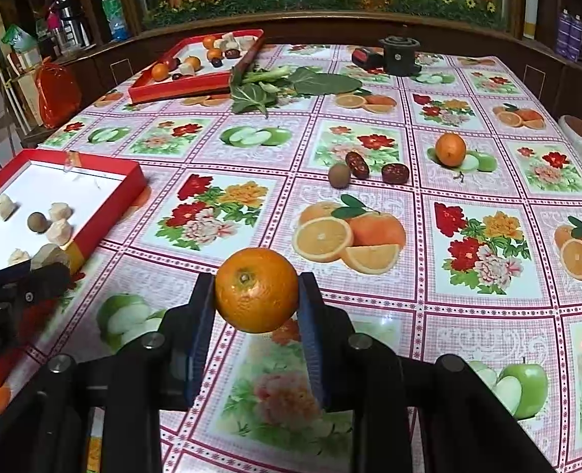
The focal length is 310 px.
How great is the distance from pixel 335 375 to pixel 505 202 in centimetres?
27.7

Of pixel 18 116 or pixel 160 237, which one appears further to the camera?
pixel 18 116

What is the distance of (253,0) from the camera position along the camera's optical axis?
1.064 m

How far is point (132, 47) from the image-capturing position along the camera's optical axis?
1.177 metres

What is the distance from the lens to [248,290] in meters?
0.107

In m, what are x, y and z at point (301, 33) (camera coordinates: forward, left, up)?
(1.076, -0.065, 0.808)

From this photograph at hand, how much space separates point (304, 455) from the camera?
0.471ft

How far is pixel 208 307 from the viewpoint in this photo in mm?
99

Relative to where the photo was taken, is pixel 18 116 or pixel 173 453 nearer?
pixel 173 453

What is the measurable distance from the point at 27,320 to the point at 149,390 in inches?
8.36

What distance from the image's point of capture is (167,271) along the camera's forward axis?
232 millimetres

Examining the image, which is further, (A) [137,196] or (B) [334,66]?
(B) [334,66]

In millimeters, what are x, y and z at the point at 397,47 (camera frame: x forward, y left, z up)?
(431, -186, 304)

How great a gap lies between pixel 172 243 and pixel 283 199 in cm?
10.5

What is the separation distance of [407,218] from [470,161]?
12.8 cm

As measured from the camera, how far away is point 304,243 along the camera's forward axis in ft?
0.806

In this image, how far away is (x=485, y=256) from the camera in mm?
221

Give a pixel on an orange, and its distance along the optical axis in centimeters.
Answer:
[256,290], 10.8 centimeters
